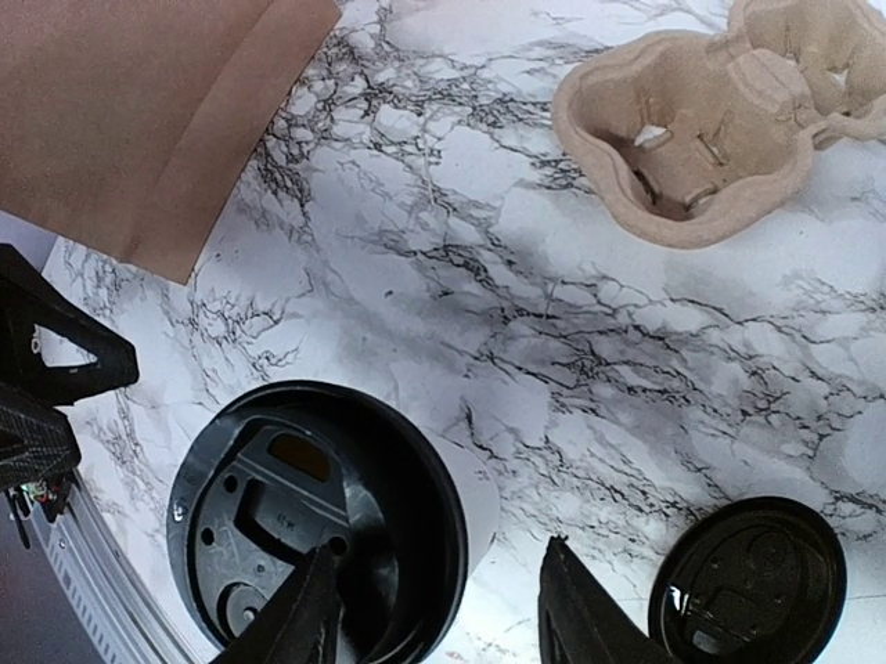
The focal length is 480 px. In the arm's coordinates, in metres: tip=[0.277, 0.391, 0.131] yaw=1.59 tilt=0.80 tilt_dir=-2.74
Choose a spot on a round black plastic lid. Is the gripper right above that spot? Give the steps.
Round black plastic lid: at (749, 588)
Spot straight below the gripper: (443, 565)
Error right in the picture ≈ 0.100 m
Error up in the picture ≈ -0.043 m
Picture right, in the arm's axes = (cos(yaw), sin(yaw)) = (cos(1.59), sin(1.59)) = (-0.019, 1.000)
Picture up, in the arm's axes = (-sin(yaw), cos(yaw)) = (-1.000, -0.019)
Move = error right * picture right + error up * picture up = 0.100 * (-0.019, 1.000) + (-0.043) * (-1.000, -0.019) = (0.041, 0.101) m
Target = tip + move = (0.277, 0.391) + (0.041, 0.101) = (0.318, 0.492) m
Length of the move = sqrt(0.041^2 + 0.101^2) = 0.109 m
Lined up (within 0.02 m)? 0.109 >= 0.02, so no
